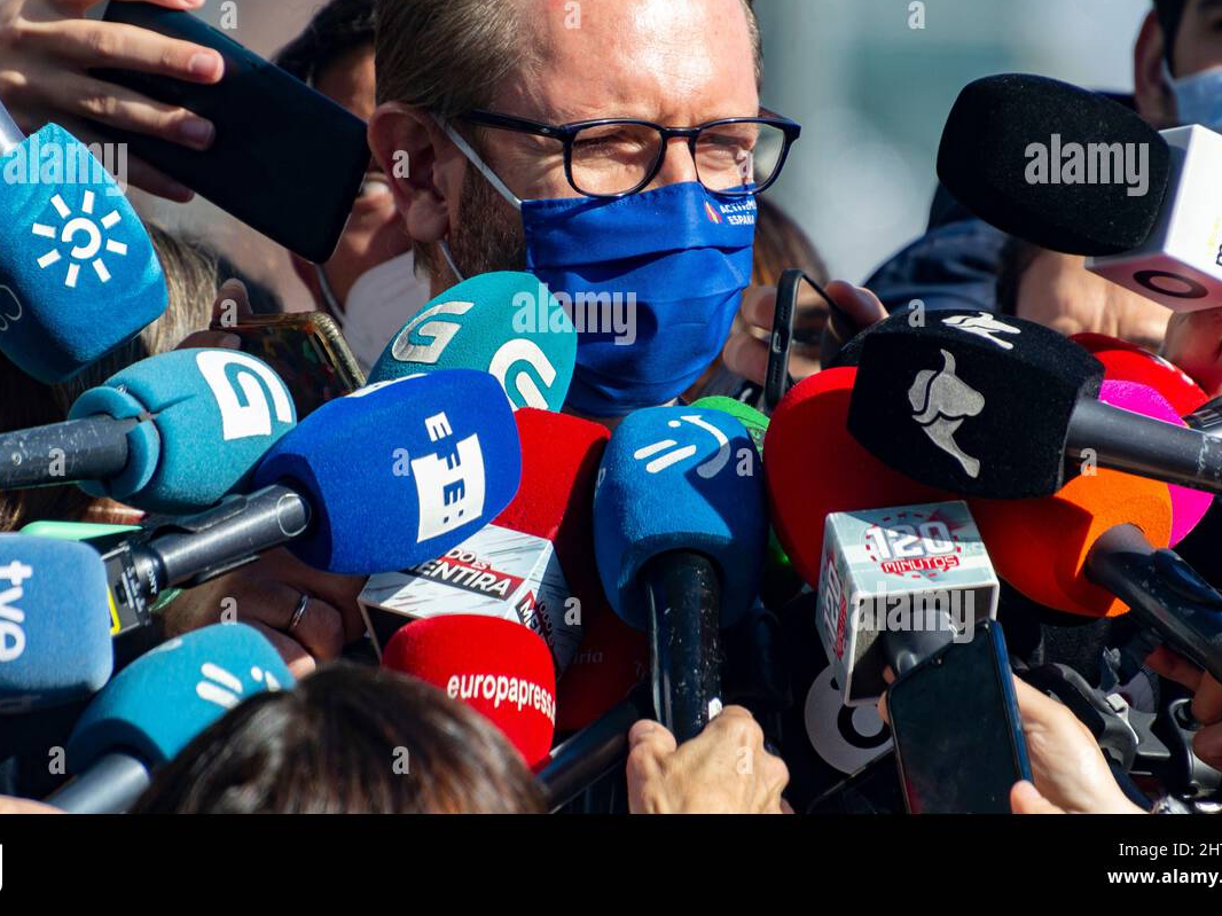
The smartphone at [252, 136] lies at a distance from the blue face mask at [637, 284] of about 18.6 centimeters.
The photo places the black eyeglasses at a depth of 107.7 centimeters.
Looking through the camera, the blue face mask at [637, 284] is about 107.7 centimeters away.
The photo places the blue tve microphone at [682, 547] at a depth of 93.9 centimeters.
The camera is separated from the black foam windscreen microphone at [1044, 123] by 100.0 centimeters.
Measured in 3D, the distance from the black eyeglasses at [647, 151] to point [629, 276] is 5.4 centimeters.
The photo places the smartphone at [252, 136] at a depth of 111.1 centimeters.
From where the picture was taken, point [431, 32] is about 112.3 centimeters away.
